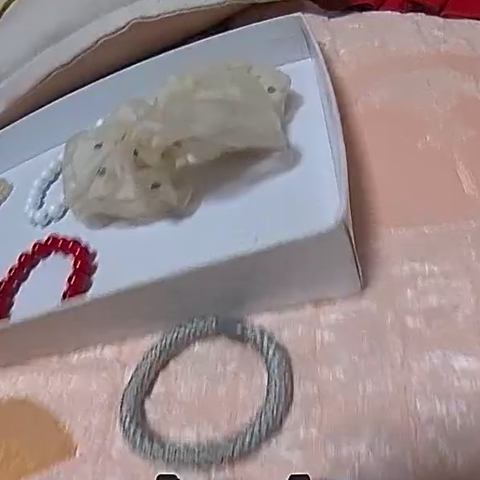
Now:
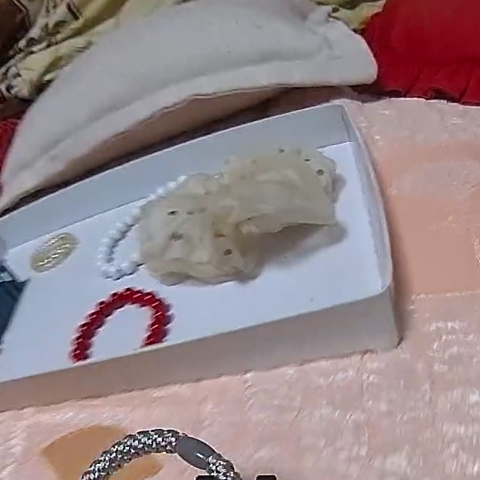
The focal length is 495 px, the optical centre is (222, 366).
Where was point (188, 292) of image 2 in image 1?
[115, 236]
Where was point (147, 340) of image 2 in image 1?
[67, 295]
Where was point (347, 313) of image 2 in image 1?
[290, 254]
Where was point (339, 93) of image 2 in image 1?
[301, 8]
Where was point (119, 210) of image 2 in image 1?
[56, 149]
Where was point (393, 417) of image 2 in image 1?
[353, 387]
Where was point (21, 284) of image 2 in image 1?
out of view
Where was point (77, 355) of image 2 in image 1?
out of view
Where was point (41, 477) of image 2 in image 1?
out of view
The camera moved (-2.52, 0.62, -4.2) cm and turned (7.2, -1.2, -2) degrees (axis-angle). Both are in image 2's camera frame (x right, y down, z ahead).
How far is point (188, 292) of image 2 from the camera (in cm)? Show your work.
In image 1: (115, 236)
Lens distortion: too large to triangulate
Estimated depth: about 28.3 cm
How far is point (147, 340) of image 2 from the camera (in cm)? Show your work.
In image 1: (67, 295)
Lens distortion: too large to triangulate
Estimated depth: about 26.5 cm
